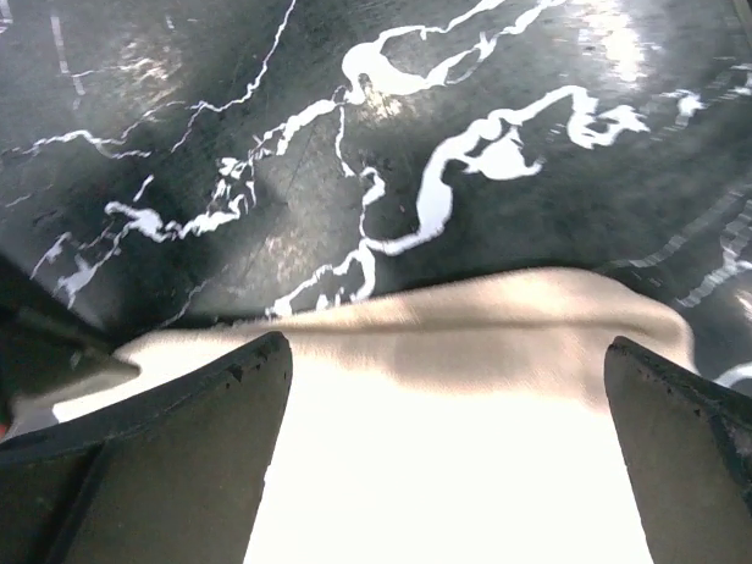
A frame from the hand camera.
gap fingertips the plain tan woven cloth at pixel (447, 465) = 88 mm
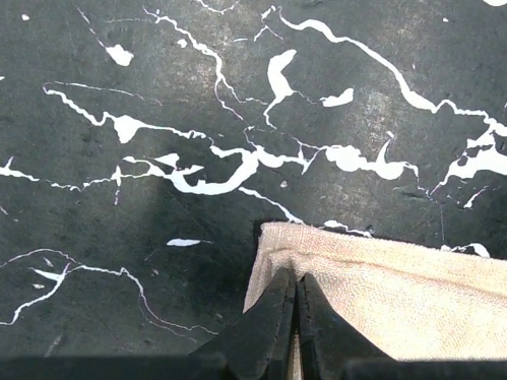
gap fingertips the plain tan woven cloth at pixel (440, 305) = 57 mm
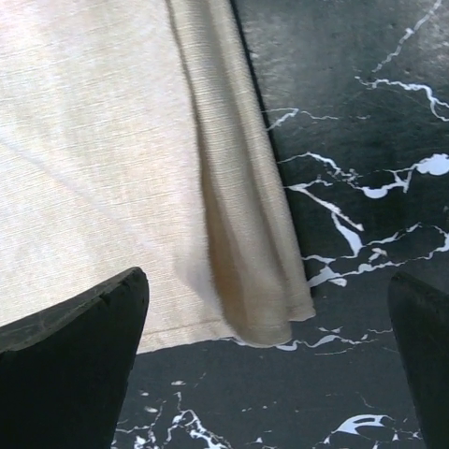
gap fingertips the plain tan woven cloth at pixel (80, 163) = 101 mm
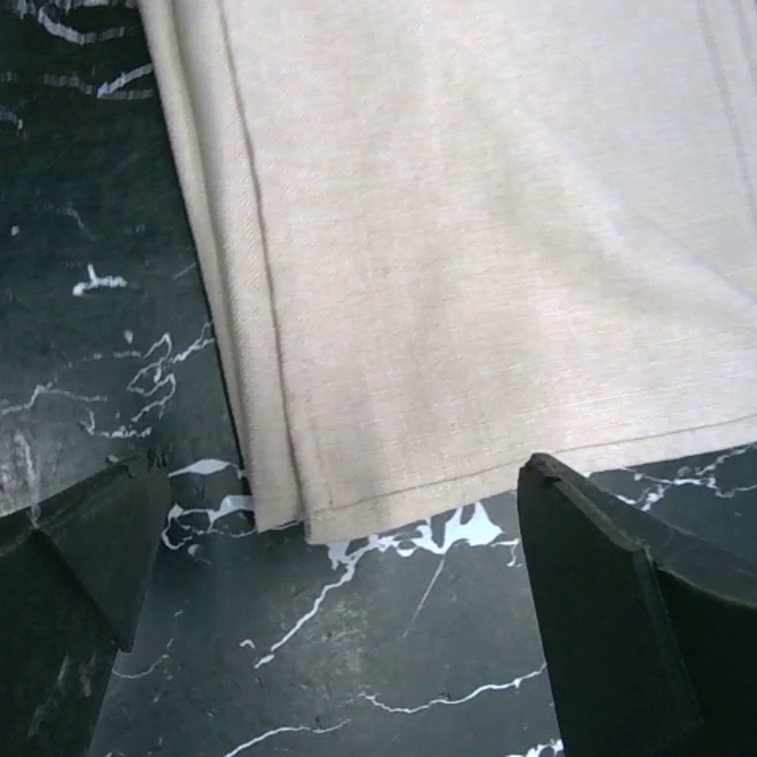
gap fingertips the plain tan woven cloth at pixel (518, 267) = 132 mm
